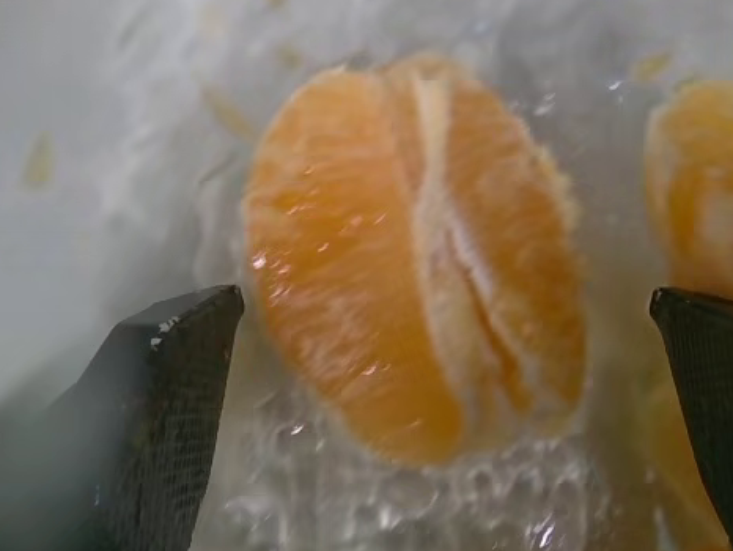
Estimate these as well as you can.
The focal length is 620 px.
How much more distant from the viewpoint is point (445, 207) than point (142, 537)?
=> 3.1 centimetres
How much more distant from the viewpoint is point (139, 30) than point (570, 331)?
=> 2.5 centimetres
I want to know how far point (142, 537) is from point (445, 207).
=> 6.1 centimetres
